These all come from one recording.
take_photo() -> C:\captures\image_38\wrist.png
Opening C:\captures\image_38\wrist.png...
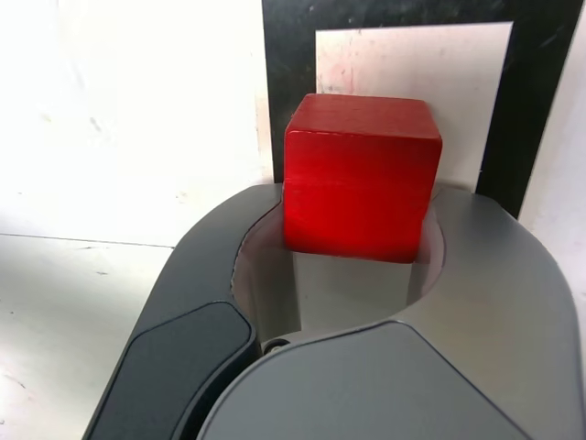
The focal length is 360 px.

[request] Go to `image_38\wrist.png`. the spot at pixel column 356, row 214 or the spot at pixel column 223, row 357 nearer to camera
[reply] spot at pixel column 223, row 357
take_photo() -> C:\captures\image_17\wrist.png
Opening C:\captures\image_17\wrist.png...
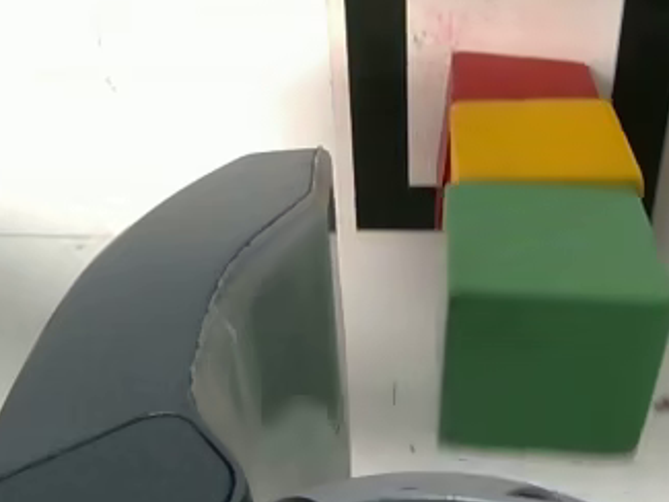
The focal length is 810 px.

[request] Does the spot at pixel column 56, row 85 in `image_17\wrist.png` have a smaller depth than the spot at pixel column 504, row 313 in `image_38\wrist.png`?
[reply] no
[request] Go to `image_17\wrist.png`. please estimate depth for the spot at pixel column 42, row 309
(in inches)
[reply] 12.4
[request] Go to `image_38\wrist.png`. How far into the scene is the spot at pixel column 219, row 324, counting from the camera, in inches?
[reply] 2.8
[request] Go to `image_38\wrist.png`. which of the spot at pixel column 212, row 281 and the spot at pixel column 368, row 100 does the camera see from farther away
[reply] spot at pixel column 368, row 100
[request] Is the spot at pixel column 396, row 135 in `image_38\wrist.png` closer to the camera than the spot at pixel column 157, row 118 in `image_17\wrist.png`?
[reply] yes
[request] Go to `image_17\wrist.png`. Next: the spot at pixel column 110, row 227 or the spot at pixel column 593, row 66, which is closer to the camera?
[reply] spot at pixel column 593, row 66
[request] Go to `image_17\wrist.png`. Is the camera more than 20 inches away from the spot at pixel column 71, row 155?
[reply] no
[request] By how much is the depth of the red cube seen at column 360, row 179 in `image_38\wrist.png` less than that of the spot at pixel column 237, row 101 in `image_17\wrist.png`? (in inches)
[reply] 6.3
